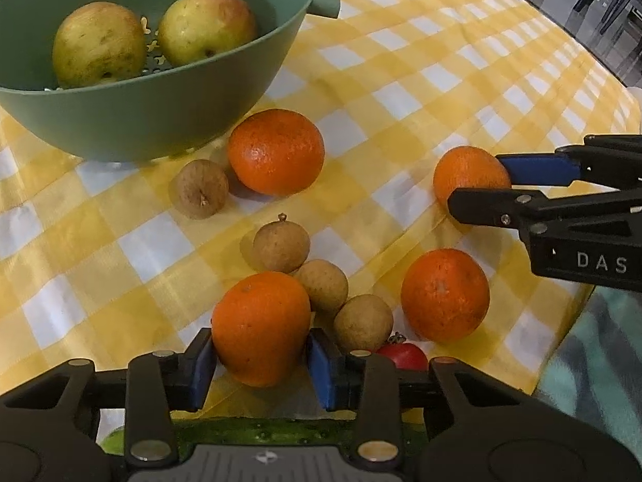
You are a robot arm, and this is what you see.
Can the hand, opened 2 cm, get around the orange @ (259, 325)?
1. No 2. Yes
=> 1. No
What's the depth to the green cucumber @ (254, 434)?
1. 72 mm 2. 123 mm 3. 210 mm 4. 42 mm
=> 2. 123 mm
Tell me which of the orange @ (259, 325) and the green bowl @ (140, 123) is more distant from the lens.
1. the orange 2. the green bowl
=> 2. the green bowl
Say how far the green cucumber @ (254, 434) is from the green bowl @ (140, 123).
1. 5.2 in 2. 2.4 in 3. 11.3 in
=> 1. 5.2 in
